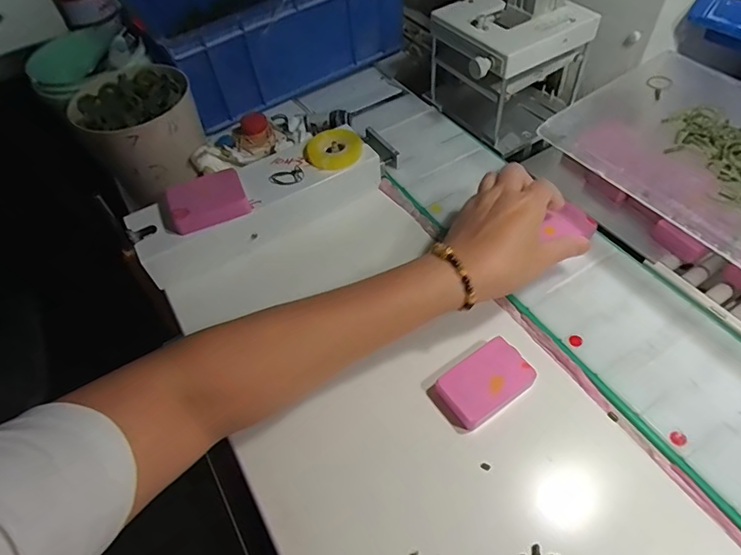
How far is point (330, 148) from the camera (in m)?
0.496
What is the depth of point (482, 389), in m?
0.361
